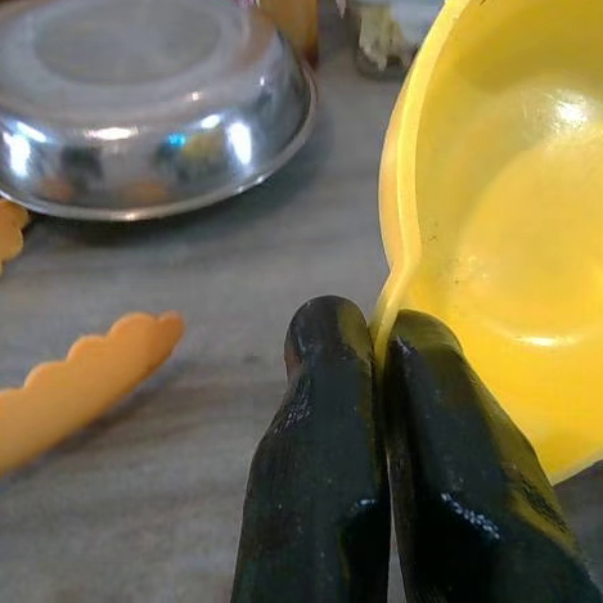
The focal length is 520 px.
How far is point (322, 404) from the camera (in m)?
0.067
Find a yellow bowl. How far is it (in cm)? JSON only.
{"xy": [565, 158], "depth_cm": 14.8}
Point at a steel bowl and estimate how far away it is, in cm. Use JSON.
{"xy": [131, 102], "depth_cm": 23.0}
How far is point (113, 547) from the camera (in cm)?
16.0
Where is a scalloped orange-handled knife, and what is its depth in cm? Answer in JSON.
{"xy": [25, 419], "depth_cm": 16.2}
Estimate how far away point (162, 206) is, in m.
0.233
